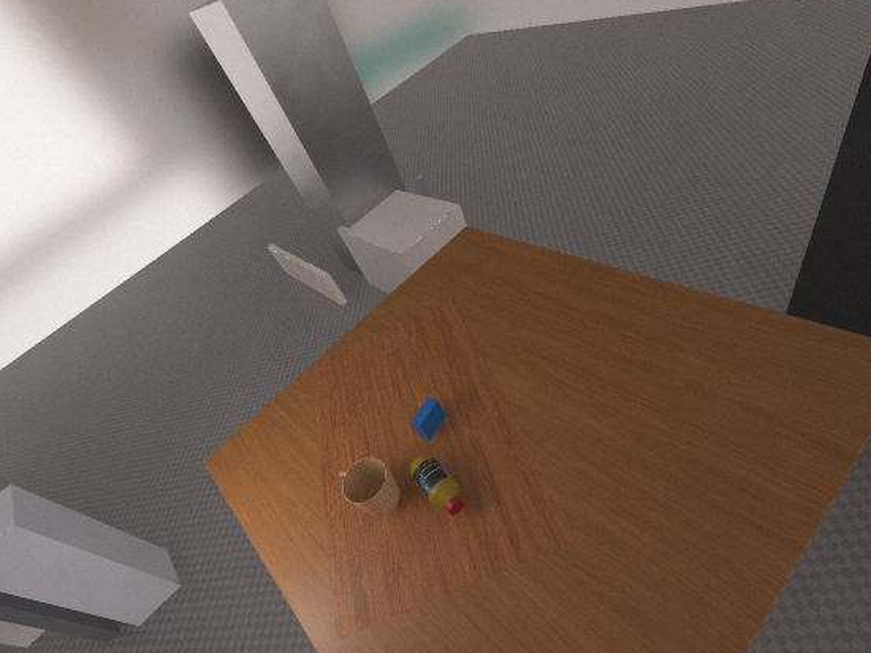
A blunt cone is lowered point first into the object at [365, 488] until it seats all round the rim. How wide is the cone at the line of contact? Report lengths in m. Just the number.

0.085

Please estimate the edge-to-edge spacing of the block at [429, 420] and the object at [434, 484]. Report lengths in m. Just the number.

0.055

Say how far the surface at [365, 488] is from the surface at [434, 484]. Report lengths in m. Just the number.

0.169

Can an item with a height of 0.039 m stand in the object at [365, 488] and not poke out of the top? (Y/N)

Y

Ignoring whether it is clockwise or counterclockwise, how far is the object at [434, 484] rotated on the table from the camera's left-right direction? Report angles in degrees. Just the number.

55

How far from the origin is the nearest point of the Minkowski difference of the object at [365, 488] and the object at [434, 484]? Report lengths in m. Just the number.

0.031

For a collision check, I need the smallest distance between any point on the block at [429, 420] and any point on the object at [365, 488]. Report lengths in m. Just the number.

0.098

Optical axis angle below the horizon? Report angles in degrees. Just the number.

40

